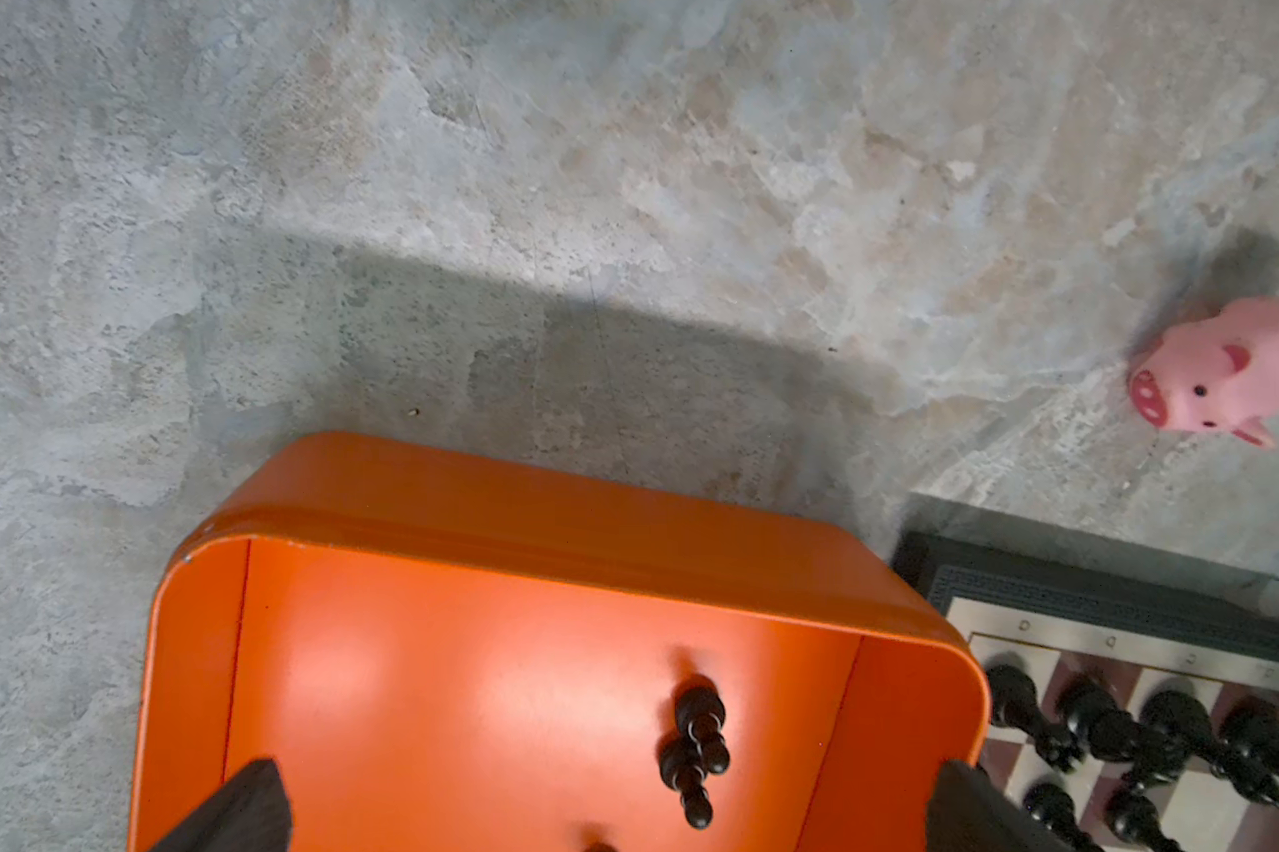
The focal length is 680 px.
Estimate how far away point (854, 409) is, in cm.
20.0
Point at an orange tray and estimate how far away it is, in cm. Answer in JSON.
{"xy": [435, 624], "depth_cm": 19.5}
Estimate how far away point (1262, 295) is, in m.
0.208
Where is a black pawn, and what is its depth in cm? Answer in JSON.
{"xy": [1129, 811], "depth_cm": 21.9}
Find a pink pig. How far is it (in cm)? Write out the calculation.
Pixel: (1235, 366)
Endpoints: (1228, 430), (1253, 297)
Span in the image = sqrt((1253 - 1228)**2 + (430 - 297)**2) = 135 px
Physical span ~ 3.7 cm
Depth = focal length * physical span / span in the image = 680 * 3.7 / 135 = 18.6 cm
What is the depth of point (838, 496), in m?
0.206
